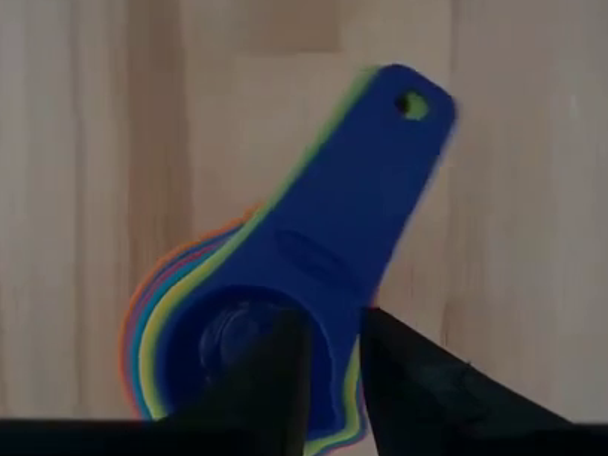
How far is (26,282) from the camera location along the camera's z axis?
213mm

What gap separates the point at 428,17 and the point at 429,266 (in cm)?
10.4

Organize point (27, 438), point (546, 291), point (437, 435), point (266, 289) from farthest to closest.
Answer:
point (546, 291)
point (266, 289)
point (437, 435)
point (27, 438)

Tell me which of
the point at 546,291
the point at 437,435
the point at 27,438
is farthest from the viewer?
the point at 546,291

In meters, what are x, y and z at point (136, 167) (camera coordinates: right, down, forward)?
(-0.073, -0.026, 0.210)

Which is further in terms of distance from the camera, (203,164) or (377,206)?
(203,164)

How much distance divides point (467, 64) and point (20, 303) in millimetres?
221

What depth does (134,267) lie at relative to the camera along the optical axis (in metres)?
0.21

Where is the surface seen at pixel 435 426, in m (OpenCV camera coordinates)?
(0.018, 0.027, 0.065)

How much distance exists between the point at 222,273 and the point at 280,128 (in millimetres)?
94

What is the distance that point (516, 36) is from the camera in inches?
8.01

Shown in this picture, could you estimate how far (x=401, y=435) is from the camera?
0.256 feet

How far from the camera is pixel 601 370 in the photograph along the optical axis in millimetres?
203

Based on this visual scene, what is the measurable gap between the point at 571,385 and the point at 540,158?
0.321ft

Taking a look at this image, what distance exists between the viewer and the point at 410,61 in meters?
0.20

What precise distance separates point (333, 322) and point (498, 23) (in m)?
0.15

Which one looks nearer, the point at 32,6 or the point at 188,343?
the point at 188,343

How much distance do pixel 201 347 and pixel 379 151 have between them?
7.7cm

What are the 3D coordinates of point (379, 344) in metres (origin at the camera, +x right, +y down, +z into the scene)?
(0.014, 0.022, 0.090)

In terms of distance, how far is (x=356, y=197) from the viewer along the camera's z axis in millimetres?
135

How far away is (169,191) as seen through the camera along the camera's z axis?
8.27 inches

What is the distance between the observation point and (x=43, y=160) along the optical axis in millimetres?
212

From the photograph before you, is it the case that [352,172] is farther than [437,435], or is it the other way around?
[352,172]
